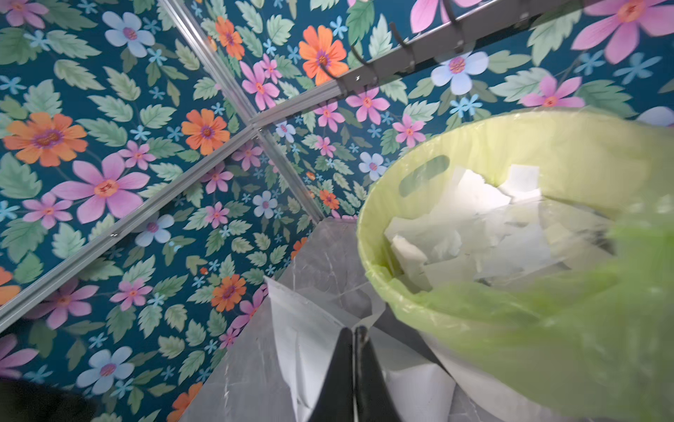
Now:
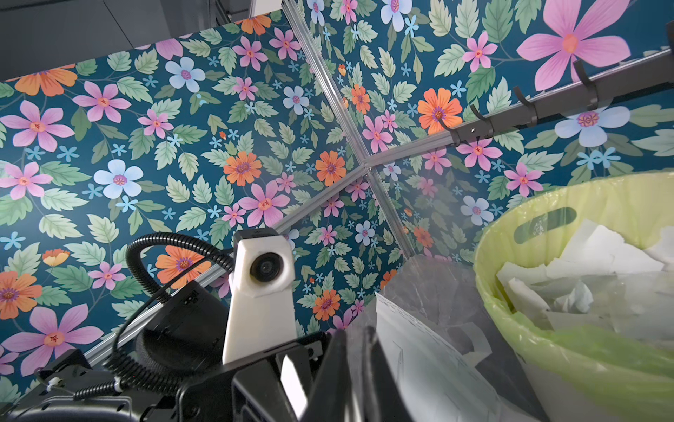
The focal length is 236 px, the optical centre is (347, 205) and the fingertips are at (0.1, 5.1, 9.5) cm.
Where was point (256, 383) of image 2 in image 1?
out of view
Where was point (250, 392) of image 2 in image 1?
out of view
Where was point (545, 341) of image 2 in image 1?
[416, 309]
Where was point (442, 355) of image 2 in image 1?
[333, 333]
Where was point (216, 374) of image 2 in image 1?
out of view
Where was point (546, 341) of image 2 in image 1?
[418, 307]
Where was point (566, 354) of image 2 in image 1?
[435, 318]
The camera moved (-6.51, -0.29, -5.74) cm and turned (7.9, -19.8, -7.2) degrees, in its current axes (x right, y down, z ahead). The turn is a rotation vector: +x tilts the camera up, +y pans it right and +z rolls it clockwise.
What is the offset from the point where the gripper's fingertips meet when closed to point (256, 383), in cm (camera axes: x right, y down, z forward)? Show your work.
In image 1: out of view, so can't triangulate
Depth ≈ 13.4 cm
Right of the camera ≈ -5.2 cm
Down from the camera ≈ 9.4 cm
From the fingertips = (right, down, depth) - fingertips = (-5.2, 9.4, 13.4) - (0.1, 5.1, 9.5) = (-5.3, 4.3, 3.9) cm
Between the fingers? no
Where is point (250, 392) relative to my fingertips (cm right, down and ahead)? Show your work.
In image 1: out of view, so can't triangulate
Depth ≈ 12.8 cm
Right of the camera ≈ -5.3 cm
Down from the camera ≈ 9.5 cm
From the fingertips = (right, down, depth) - fingertips = (-5.3, 9.5, 12.8) - (0.1, 5.1, 9.5) = (-5.4, 4.4, 3.3) cm
Between the fingers? no
